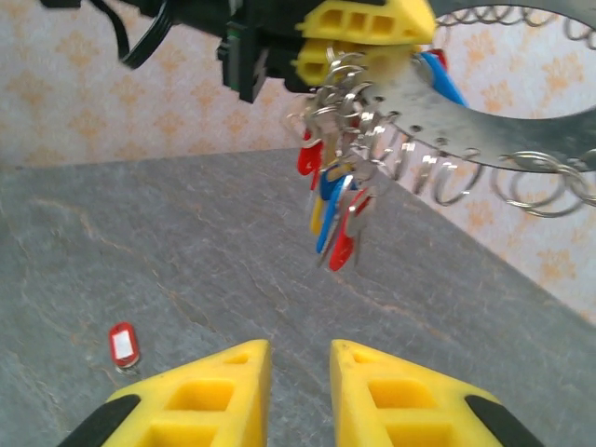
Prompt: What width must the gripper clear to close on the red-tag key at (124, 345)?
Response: ~23 mm

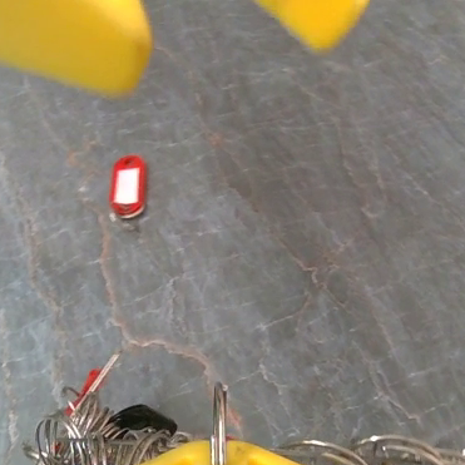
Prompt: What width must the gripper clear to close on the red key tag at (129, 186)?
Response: ~23 mm

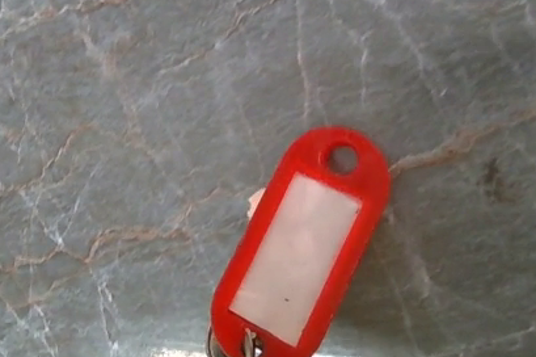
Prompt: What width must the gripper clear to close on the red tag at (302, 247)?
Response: ~21 mm

